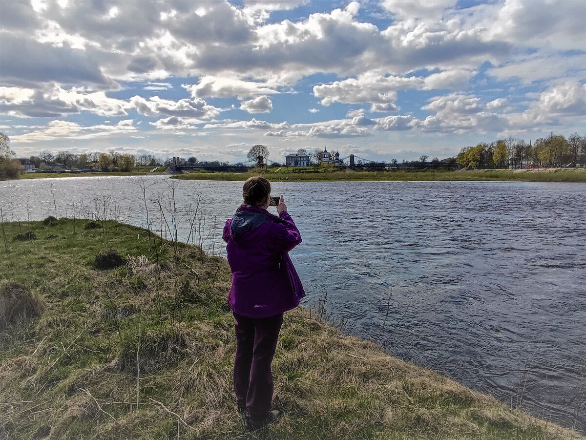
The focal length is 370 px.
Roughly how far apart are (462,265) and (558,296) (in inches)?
139

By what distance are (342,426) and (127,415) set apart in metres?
2.35

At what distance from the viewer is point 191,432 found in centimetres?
385

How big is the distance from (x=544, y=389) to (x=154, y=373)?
599 cm

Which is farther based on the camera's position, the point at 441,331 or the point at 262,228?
the point at 441,331

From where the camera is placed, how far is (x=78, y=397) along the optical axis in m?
4.31

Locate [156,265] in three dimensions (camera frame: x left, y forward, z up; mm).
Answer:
(3584, 9711, -1201)

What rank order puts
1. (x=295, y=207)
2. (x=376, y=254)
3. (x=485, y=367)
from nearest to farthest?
(x=485, y=367)
(x=376, y=254)
(x=295, y=207)

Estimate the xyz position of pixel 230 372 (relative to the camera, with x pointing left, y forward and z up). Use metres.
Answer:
(0.83, 4.96, -2.04)

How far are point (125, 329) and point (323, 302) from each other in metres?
4.82

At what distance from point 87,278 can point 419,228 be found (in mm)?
17947

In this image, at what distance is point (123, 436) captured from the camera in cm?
378

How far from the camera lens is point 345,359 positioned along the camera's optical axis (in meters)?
5.61

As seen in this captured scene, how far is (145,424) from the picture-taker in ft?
13.0

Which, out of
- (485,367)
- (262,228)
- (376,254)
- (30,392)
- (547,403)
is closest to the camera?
(262,228)

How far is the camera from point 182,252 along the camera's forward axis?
476 inches

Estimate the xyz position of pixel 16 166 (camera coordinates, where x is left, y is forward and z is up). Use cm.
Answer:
(5674, 7625, 1104)

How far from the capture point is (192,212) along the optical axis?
84.8ft

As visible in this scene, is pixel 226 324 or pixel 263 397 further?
pixel 226 324

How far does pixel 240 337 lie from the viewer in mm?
3973

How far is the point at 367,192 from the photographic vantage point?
5584 cm

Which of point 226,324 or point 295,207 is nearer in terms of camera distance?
point 226,324

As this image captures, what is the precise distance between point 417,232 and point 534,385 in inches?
587
